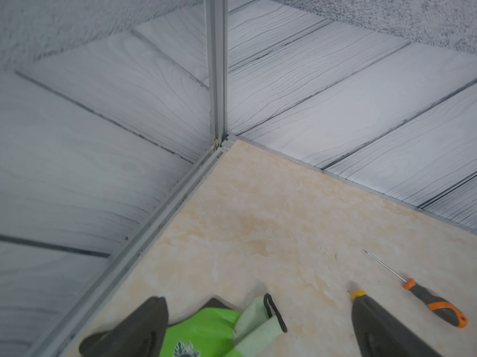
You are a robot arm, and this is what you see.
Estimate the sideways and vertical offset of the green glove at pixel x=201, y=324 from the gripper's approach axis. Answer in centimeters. Left: 6.4 cm, down: 16.8 cm.
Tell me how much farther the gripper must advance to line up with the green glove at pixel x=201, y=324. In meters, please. 0.089 m.
